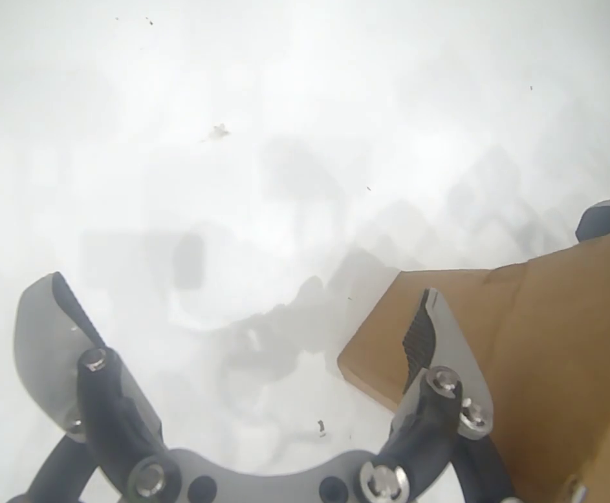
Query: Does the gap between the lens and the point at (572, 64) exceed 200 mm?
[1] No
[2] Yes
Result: [2]
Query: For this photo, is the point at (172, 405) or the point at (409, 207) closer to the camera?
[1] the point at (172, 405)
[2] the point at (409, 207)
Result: [1]
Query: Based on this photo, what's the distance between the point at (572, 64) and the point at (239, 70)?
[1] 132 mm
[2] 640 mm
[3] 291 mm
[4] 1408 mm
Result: [3]
